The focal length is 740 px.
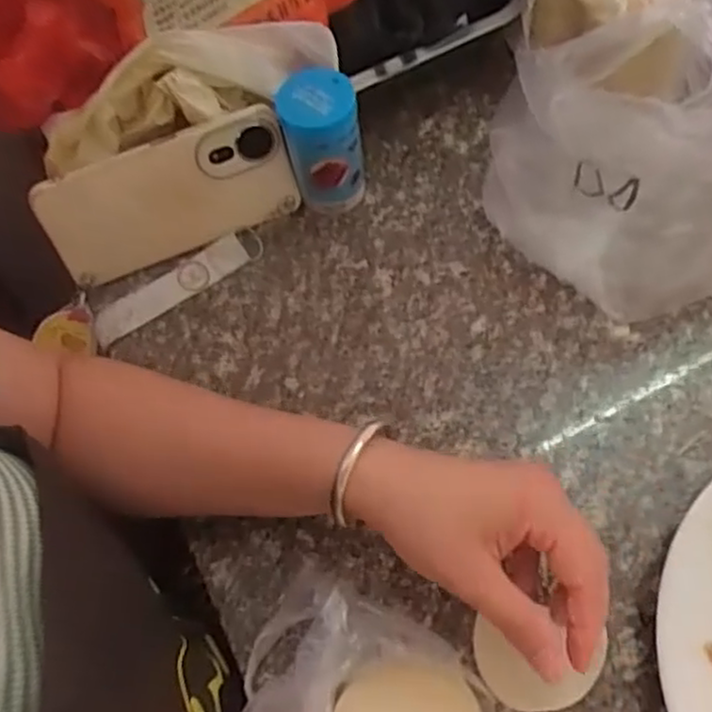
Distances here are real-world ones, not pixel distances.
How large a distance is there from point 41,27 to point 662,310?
424mm

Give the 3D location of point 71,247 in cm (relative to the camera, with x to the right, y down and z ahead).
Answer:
(-18.9, -7.2, 49.4)

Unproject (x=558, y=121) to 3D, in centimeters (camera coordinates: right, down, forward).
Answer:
(11.9, -13.7, 43.4)

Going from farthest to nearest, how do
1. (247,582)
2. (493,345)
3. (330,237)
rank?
(330,237)
(493,345)
(247,582)

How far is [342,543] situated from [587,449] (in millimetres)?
152

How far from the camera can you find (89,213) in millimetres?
486

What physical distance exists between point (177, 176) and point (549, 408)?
279 millimetres

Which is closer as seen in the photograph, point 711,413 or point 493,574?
point 493,574

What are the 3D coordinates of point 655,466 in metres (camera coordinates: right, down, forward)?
(0.171, 0.063, 0.424)

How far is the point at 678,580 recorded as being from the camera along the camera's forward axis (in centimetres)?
37.7

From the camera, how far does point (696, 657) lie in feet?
1.181

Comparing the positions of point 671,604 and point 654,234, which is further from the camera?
point 654,234

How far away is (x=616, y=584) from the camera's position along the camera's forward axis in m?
0.396

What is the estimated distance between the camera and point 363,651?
0.369 m

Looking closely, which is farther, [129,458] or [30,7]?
[30,7]

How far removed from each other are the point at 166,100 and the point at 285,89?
7.7 centimetres

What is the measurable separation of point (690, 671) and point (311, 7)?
45.7cm

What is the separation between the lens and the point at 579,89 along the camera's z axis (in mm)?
410

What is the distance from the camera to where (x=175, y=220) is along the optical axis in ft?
1.650

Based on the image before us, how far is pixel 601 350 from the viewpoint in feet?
1.508

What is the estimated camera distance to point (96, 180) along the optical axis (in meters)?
0.473

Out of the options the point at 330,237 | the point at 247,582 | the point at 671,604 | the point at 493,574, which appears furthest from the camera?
the point at 330,237

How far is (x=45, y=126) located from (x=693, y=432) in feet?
1.517
